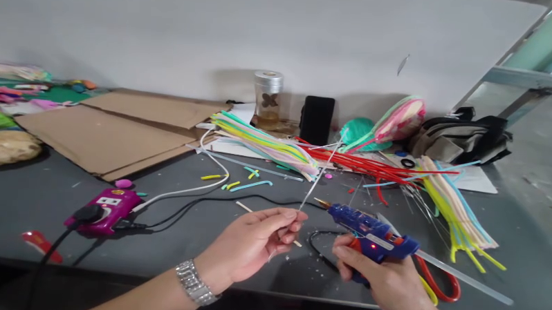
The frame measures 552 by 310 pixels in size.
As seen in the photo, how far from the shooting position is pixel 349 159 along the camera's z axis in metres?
0.552

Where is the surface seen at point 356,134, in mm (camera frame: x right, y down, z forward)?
(224, -73, 623)

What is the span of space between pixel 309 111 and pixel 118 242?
533mm

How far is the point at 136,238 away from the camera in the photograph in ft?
1.227

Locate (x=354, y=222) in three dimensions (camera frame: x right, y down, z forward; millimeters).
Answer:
(84, 95, 221)

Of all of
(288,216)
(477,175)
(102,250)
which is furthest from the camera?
(477,175)

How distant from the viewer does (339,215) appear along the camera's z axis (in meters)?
0.232

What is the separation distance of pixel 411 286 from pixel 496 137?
584 millimetres

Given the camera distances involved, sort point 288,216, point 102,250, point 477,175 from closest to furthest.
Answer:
point 288,216, point 102,250, point 477,175

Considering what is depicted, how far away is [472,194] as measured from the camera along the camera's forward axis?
0.506 m

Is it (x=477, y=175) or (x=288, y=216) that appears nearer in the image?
(x=288, y=216)

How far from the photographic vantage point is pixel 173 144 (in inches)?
22.69

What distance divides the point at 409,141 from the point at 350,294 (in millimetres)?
550

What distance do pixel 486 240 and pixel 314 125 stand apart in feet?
1.618

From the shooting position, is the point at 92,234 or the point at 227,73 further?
the point at 227,73

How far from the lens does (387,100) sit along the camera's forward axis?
2.095ft

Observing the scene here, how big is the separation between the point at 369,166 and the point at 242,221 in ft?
1.264

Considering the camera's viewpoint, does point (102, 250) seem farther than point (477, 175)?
No

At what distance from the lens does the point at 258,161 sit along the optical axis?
55.7 cm

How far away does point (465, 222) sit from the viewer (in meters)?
0.386

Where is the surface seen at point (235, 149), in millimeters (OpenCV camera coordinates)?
(-98, -17, 589)

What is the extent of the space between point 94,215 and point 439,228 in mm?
616

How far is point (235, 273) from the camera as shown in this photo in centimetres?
21.6
